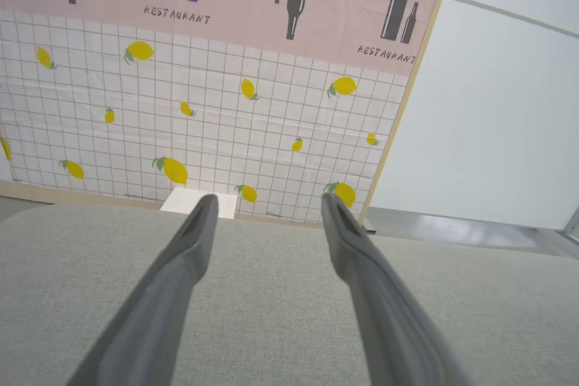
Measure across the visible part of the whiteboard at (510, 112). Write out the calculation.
Actual span ≈ 74.8 cm
Edges: (476, 219), (538, 26)
Span in the image = sqrt((538 - 476)^2 + (219 - 26)^2) = 203 px
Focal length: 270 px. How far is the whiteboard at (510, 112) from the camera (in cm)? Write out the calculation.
Depth = focal length * actual span / span in the image = 270 * 74.8 / 203 = 99.5 cm
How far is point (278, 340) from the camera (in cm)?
22.6
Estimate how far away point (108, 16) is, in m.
0.667
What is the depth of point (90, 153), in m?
0.827
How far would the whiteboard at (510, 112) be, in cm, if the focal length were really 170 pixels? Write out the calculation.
Depth = focal length * actual span / span in the image = 170 * 74.8 / 203 = 62.6 cm
